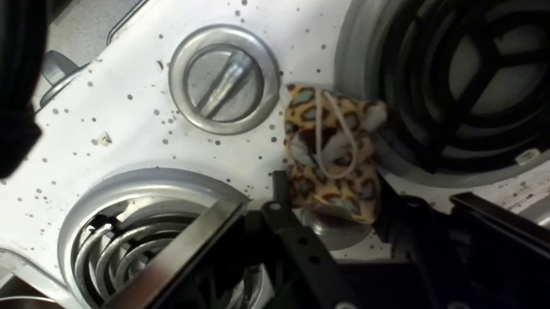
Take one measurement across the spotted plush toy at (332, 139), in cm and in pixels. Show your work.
Actual size ~ 5.9 cm
Edge pixels: (326, 212), (337, 94)
Size in the image = sqrt((337 - 326)**2 + (212 - 94)**2) = 119 px
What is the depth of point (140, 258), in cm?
19.1
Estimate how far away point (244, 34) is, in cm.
14.7
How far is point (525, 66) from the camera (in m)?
0.148
